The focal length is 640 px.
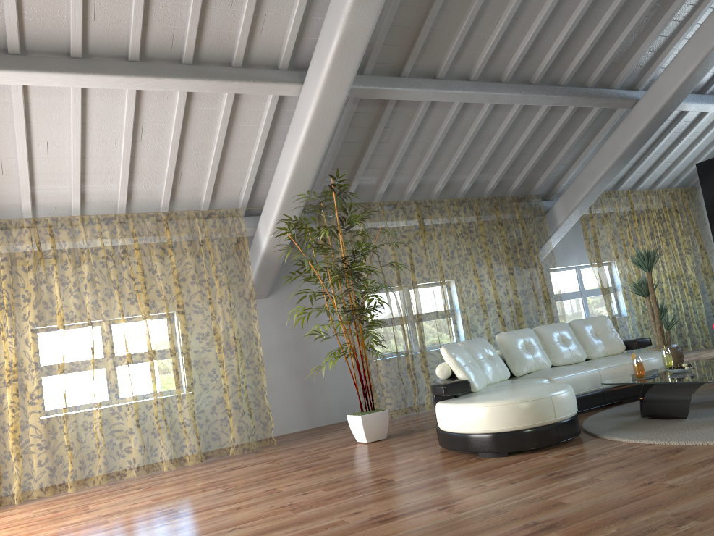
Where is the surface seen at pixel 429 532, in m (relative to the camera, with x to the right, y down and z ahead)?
(0.33, 1.20, 2.92)

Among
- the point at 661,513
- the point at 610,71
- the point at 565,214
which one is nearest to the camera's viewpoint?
the point at 661,513

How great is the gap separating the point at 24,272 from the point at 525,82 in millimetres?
10890

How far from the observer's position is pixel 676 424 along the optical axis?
437 cm

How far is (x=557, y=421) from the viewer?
4.34m

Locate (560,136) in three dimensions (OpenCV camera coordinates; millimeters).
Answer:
(2611, -1686, 8254)

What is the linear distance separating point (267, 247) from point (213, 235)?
19.8 ft

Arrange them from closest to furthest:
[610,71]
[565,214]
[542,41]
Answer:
[542,41] < [610,71] < [565,214]

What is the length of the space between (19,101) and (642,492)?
5.12 m

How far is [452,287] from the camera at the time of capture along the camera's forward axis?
12.2 metres

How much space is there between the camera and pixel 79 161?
5.81 metres

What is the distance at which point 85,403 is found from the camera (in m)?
12.7

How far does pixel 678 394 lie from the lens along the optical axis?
4422 mm

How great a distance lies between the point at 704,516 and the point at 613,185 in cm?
802

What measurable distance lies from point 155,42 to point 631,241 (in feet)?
58.7

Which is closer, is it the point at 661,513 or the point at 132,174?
the point at 661,513

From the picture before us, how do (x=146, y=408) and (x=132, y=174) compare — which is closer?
(x=132, y=174)

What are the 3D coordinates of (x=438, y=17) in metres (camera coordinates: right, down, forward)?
(0.75, -2.33, 5.97)

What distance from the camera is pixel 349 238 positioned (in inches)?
502

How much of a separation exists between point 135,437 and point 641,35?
35.3 feet

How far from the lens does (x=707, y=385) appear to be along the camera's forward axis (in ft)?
19.8

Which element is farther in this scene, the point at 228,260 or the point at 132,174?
the point at 228,260

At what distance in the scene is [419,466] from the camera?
4.43 metres
